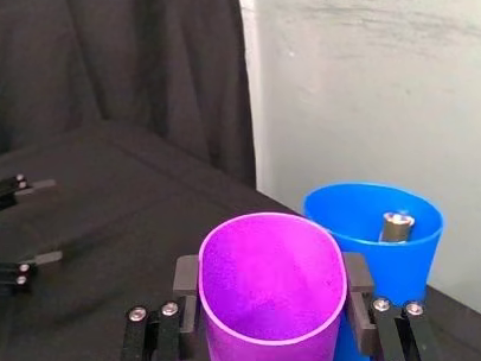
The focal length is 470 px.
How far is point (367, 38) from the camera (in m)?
0.729
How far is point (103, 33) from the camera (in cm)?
82.2
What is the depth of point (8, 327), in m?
0.419
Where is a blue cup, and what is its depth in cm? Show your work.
Pixel: (348, 209)
Edges: (345, 183), (427, 275)
Apparent size = √((427 - 345)² + (275 - 183)²) = 123 px
True size ≈ 6.0 cm
Distance = focal length · true size / apparent size = 470 · 6.0 / 123 = 22.9 cm
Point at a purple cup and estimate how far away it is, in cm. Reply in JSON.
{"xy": [273, 285], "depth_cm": 17.5}
